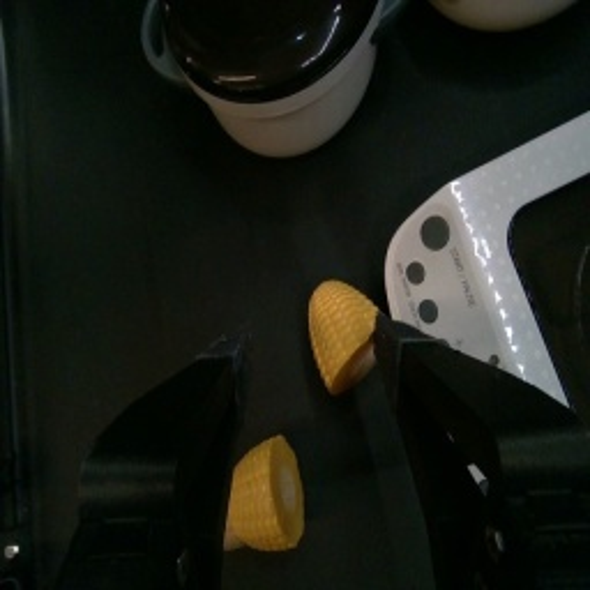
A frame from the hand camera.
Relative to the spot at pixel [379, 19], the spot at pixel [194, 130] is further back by 7.3 centimeters.
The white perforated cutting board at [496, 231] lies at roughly 15.5 centimeters from the camera.
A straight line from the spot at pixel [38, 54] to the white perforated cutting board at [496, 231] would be 36.0 centimeters long.
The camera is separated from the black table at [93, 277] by 23.6 centimeters.
